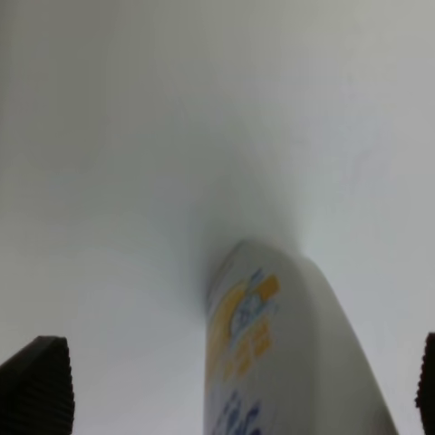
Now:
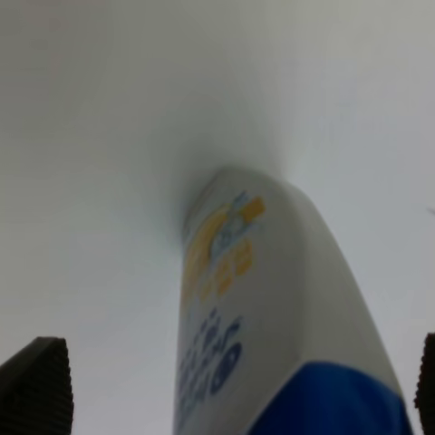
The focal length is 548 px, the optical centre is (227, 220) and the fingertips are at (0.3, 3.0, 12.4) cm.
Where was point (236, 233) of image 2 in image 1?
[253, 312]
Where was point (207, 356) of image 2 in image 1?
out of view
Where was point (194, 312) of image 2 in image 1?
[217, 391]
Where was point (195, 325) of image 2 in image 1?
[218, 406]
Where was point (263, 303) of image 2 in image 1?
[280, 387]
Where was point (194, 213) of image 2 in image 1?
[215, 285]
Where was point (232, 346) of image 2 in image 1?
[252, 431]
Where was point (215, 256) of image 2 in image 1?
[234, 334]
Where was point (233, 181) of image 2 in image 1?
[250, 256]
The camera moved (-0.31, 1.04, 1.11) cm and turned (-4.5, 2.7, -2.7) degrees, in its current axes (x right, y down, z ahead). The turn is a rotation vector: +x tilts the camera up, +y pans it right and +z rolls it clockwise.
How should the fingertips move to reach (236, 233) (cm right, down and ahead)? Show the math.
Same point in image 1: (253, 312)
Lens distortion: small
Without the rotation = (253, 312) rotated by (4.5, -2.7, 2.7) degrees = (224, 269)
Shift in y = 269 - 233 = 36 px
Pixels from centre = 269 - 220 = 49 px
Depth = (focal length * move down - pixels from centre * move ahead) / shift = (548 * 1.04 - 49 * 1.11) / 36 = (569.92 - 54.39) / 36 = 515.53 / 36 = 14.3 cm
Right of the camera = (x - centre x) * depth / focal length = (236 - 227) * 14.3 / 548 = 0.2 cm
Down from the camera = (y - centre y) * depth / focal length = (233 - 220) * 14.3 / 548 = 0.3 cm
From the fingertips = (right, down, depth) - fingertips = (0.2, 0.3, 14.3) - (0.3, 3.0, 12.4) = (-0.1, -2.7, 1.9) cm
Is that point where the fingertips would close? no
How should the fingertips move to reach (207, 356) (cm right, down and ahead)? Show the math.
Same point in image 1: out of view, so can't triangulate
Depth: about 11.1 cm
Right of the camera = (x - centre x) * depth / focal length = (207 - 227) * 11.1 / 548 = -0.4 cm
Down from the camera = (y - centre y) * depth / focal length = (356 - 220) * 11.1 / 548 = 2.8 cm
From the fingertips = (right, down, depth) - fingertips = (-0.4, 2.8, 11.1) - (0.3, 3.0, 12.4) = (-0.7, -0.2, -1.3) cm
Is that point where the fingertips would close? yes
